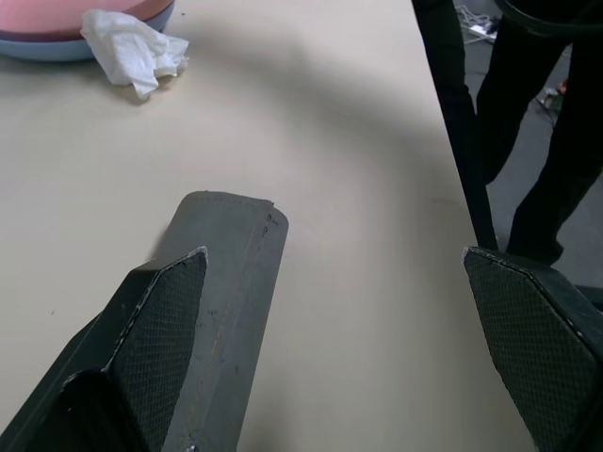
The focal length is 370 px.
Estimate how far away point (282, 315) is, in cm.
18.6
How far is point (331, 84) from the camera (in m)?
0.32
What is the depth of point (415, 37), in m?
0.40
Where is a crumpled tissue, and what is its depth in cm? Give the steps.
Pixel: (133, 58)
Opposite edges: (81, 32), (176, 75)
Size in pixels = √((176 − 81)² + (75 − 32)²) = 104 px
True size ≈ 7.6 cm
Distance = focal length × true size / size in pixels = 370 × 7.6 / 104 = 27.0 cm
